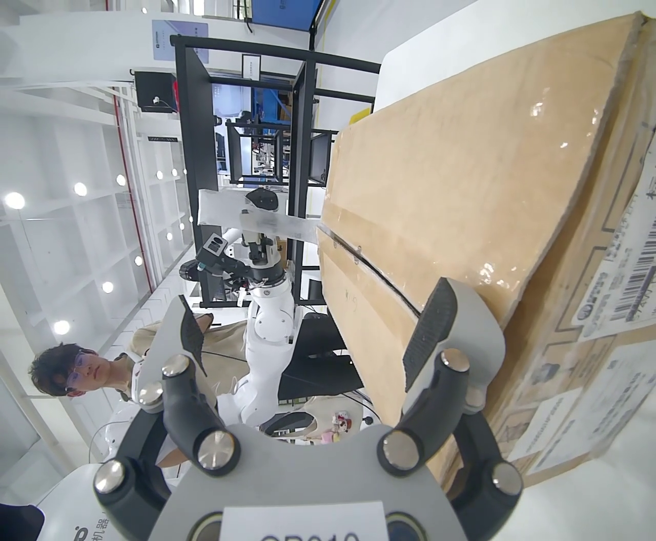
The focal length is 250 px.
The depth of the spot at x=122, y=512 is 2.4 inches.
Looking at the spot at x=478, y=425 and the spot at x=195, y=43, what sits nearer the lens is the spot at x=478, y=425.
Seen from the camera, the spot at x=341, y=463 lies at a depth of 2.3 inches.
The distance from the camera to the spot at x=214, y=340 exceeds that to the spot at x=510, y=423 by 35.6 inches.
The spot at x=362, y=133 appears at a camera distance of 8.0 inches.
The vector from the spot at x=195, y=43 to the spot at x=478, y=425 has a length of 35.2 inches.
